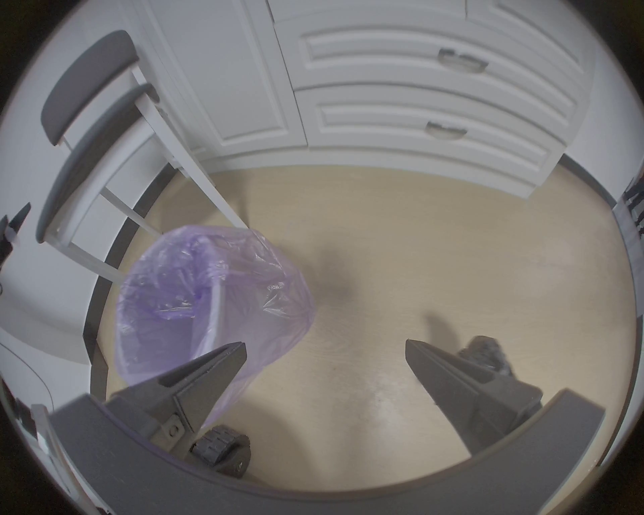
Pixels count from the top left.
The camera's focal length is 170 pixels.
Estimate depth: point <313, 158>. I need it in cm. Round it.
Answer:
I'd say 55 cm.
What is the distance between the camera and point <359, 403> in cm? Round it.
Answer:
Approximately 26 cm.
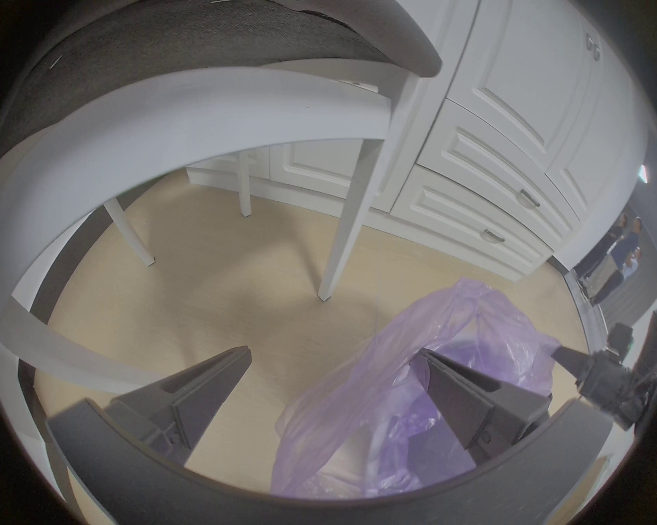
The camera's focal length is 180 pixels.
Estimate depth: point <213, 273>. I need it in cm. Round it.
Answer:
I'd say 40 cm.
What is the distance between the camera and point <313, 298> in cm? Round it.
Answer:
Approximately 42 cm.
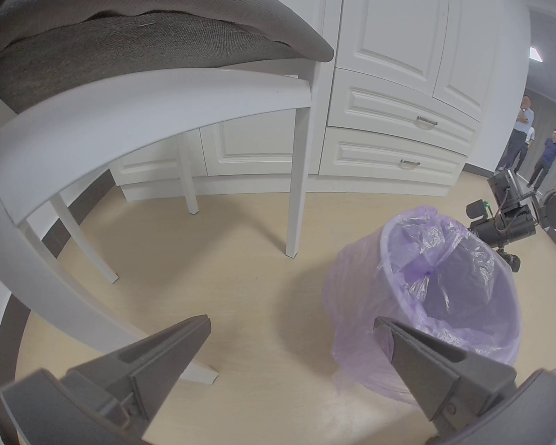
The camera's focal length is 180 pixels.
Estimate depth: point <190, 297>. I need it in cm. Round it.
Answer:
I'd say 37 cm.
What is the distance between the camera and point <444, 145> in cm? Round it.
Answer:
Approximately 57 cm.
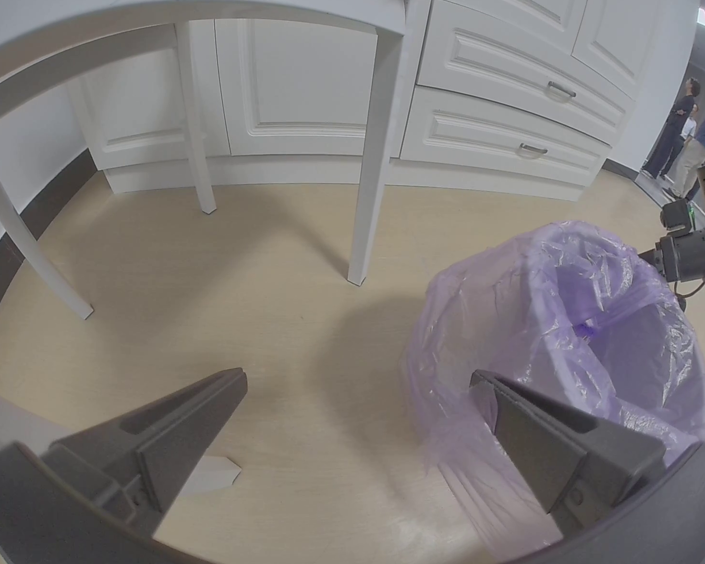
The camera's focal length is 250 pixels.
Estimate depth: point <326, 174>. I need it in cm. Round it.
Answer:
I'd say 58 cm.
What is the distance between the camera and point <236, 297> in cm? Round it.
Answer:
Approximately 38 cm.
